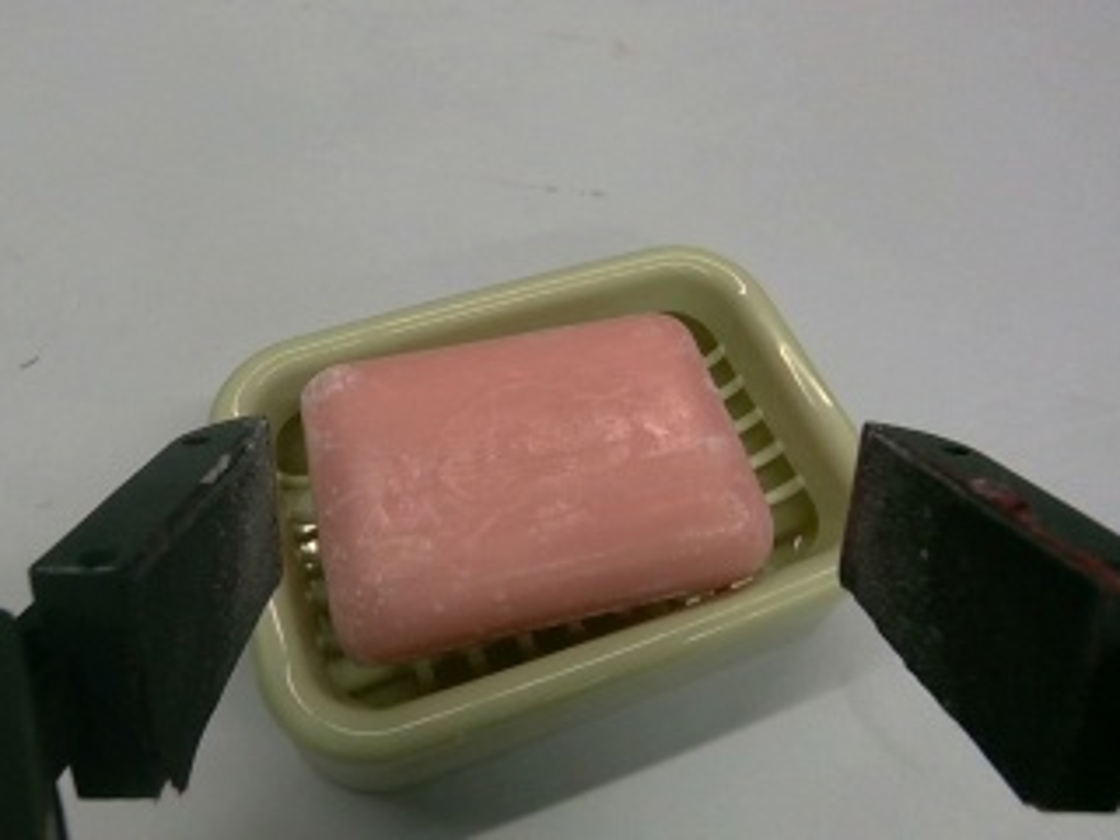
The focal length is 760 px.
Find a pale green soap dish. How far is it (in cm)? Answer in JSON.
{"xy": [390, 726], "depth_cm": 12.2}
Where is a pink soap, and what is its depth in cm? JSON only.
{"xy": [533, 488], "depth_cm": 12.7}
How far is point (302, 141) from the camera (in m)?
0.23
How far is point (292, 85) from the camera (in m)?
0.24
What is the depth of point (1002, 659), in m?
0.07
